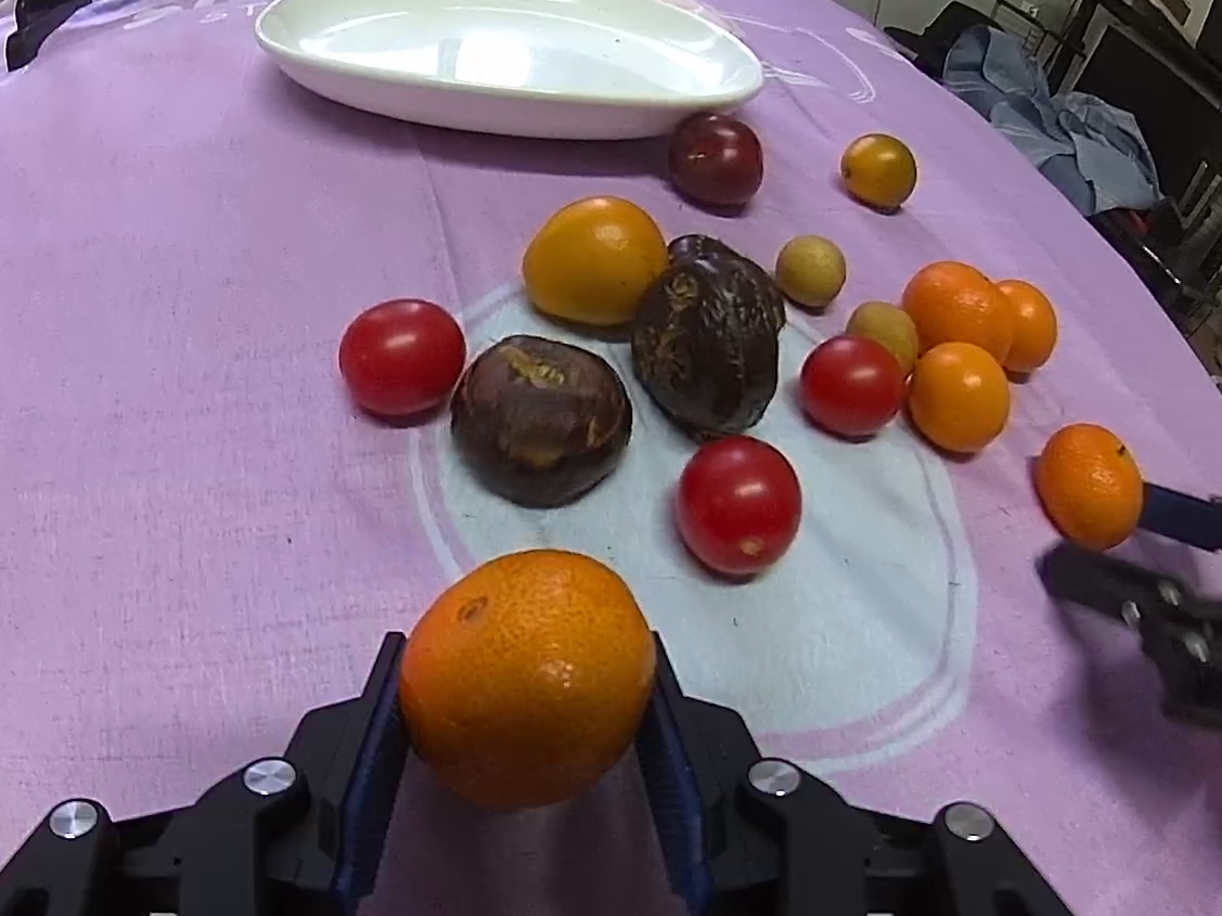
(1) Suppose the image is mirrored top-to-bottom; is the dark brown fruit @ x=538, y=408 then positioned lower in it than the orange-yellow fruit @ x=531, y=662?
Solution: Yes.
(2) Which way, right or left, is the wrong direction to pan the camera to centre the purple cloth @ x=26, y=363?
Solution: Right.
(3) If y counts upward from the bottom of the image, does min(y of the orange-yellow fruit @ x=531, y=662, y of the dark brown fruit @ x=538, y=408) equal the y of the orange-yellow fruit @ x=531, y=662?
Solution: Yes.
